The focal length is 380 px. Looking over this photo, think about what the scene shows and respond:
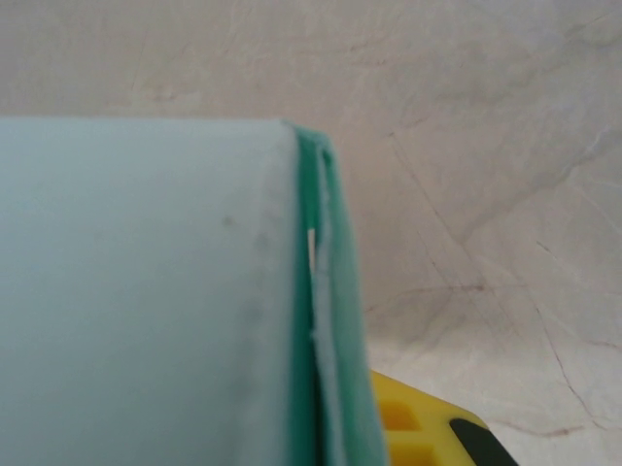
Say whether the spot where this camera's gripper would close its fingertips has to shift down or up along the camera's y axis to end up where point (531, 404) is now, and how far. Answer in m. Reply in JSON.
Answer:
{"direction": "down", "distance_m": 0.021}

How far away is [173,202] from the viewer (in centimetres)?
14.1

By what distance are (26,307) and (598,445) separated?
0.192 meters

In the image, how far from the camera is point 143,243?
13.4cm

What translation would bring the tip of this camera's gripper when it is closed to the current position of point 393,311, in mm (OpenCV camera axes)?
(28, -9, 35)

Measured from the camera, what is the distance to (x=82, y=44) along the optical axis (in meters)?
0.137

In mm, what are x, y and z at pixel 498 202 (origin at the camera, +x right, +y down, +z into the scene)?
(62, -10, 122)

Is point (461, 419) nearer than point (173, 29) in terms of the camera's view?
Yes

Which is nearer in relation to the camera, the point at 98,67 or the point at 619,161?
the point at 619,161

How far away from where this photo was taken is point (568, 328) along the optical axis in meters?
0.121

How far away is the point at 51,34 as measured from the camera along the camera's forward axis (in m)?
0.139

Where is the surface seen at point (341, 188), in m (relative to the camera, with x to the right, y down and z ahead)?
(0.013, -0.016, 0.137)

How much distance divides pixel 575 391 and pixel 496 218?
2.42 inches

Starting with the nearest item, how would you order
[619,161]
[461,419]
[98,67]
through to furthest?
[461,419] → [619,161] → [98,67]

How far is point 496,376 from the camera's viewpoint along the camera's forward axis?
125mm

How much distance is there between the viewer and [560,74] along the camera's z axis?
0.118 metres

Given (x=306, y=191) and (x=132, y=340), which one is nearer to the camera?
(x=132, y=340)

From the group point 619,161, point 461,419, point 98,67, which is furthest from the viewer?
point 98,67

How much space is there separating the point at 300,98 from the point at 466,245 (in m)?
0.073

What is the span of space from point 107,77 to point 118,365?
0.100 metres

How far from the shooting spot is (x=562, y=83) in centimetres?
11.8

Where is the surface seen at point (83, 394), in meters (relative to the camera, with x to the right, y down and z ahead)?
(-0.067, 0.048, 0.114)

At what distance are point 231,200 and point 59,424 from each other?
0.086 m

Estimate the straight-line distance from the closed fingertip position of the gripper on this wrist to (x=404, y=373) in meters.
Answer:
0.049

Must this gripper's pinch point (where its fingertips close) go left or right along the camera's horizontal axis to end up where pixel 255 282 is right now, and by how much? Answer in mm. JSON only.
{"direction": "left", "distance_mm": 18}

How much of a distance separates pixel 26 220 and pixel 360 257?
123 millimetres

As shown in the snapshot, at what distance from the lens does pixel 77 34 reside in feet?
0.450
